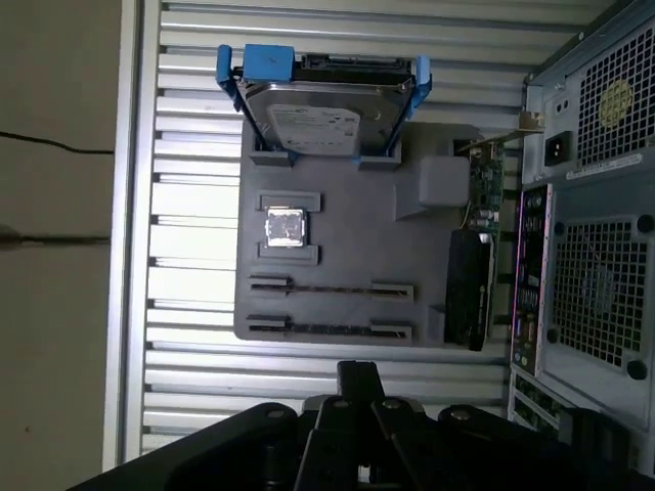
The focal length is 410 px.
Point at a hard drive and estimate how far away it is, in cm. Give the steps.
Pixel: (321, 104)
Edge pixels: (229, 95), (414, 109)
Span in the image = √((414 - 229)² + (109 - 95)²) = 186 px
Physical span ≈ 11.1 cm
Depth = focal length · physical span / span in the image = 410 · 11.1 / 186 = 24.5 cm
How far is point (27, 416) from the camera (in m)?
1.21
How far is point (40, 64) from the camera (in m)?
1.17
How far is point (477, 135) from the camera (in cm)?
37.4
